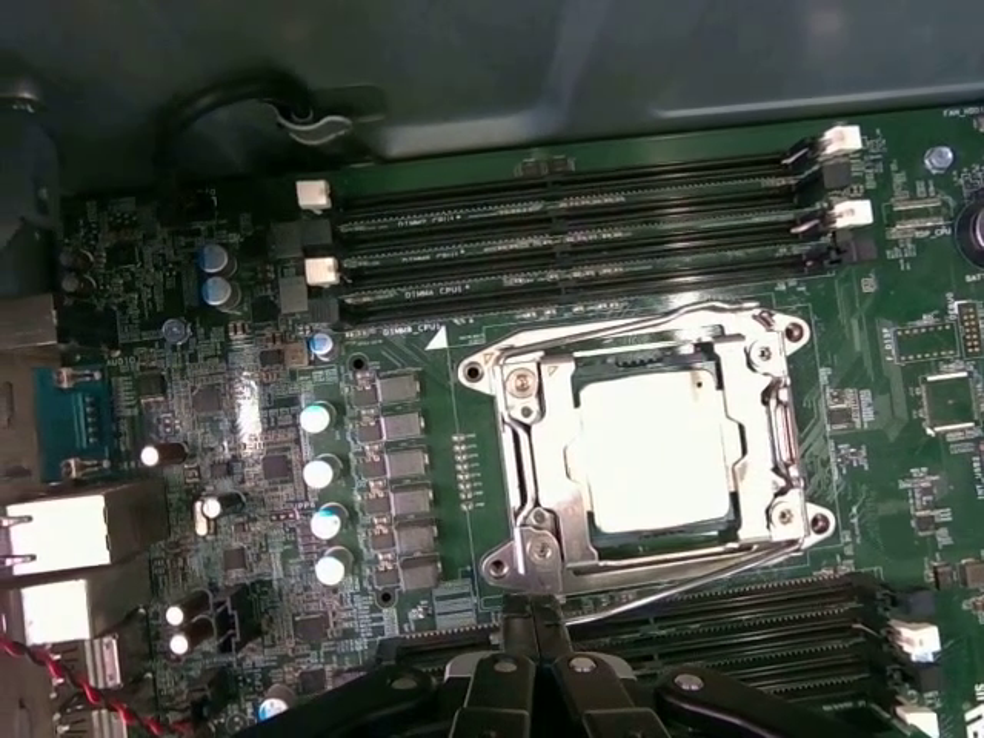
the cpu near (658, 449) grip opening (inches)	1.6
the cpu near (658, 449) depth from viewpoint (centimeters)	16.7
